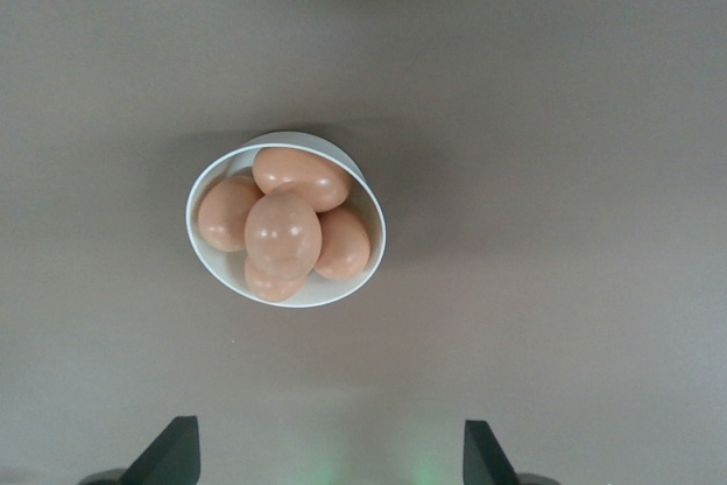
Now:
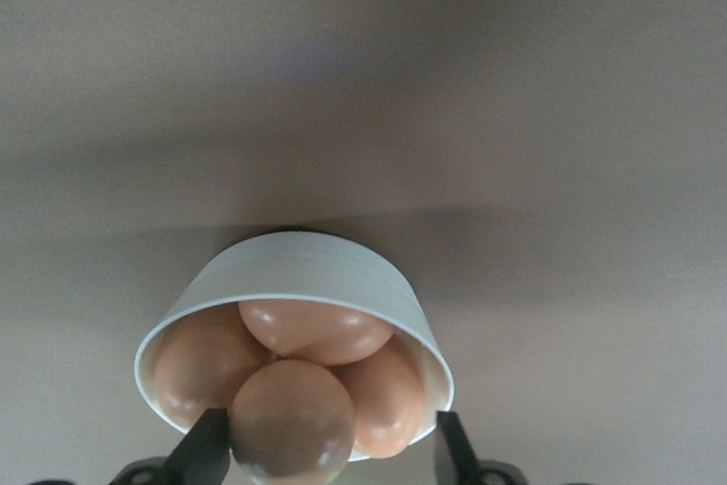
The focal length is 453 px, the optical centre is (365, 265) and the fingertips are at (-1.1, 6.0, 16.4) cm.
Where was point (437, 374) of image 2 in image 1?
[378, 232]
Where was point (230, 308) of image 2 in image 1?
[246, 177]
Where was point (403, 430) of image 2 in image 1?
[353, 264]
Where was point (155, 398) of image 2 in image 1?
[197, 234]
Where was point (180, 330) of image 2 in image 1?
[215, 188]
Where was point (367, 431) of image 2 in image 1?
[330, 261]
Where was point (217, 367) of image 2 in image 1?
[238, 207]
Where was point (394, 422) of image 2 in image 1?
[347, 257]
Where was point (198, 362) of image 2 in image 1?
[226, 204]
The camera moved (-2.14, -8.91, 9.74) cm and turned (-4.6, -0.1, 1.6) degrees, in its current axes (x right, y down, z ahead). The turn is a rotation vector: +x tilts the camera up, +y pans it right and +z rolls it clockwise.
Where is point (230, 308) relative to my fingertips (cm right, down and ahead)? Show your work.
In image 1: (246, 177)
Lens distortion: small
Corrected for the turn = (246, 177) rotated by (4.6, 0.1, -1.6) degrees = (242, 142)
Shift in y = 142 − 308 = -166 px
Pixels from centre = 142 − 265 = -123 px
Depth = (focal length × move down − pixels from centre × move ahead) / shift = (453 × (-8.91) − (-123) × 9.74) / (-166) = (-4036.23 − (-1198.02)) / (-166) = -2838.21 / (-166) = 17.1 cm
Right of the camera = (x − centre x) × depth / focal length = (230 − 365) × 17.1 / 453 = -5.1 cm
Down from the camera = (y − centre y) × depth / focal length = (308 − 265) × 17.1 / 453 = 1.6 cm
From the fingertips = (right, down, depth) − fingertips = (-5.1, 1.6, 17.1) − (-1.1, 6.0, 16.4) = (-4.0, -4.4, 0.7) cm
Is that point where the fingertips would close? no
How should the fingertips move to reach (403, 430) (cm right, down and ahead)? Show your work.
In image 1: (353, 264)
Lens distortion: small
Corrected for the turn = (353, 264) rotated by (4.6, 0.1, -1.6) degrees = (353, 228)
Shift in y = 228 − 430 = -202 px
Pixels from centre = 228 − 265 = -37 px
Depth = (focal length × move down − pixels from centre × move ahead) / shift = (453 × (-8.91) − (-37) × 9.74) / (-202) = (-4036.23 − (-360.38)) / (-202) = -3675.85 / (-202) = 18.2 cm
Right of the camera = (x − centre x) × depth / focal length = (403 − 365) × 18.2 / 453 = 1.5 cm
Down from the camera = (y − centre y) × depth / focal length = (430 − 265) × 18.2 / 453 = 6.6 cm
From the fingertips = (right, down, depth) − fingertips = (1.5, 6.6, 18.2) − (-1.1, 6.0, 16.4) = (2.6, 0.6, 1.8) cm
Is that point where the fingertips would close? no
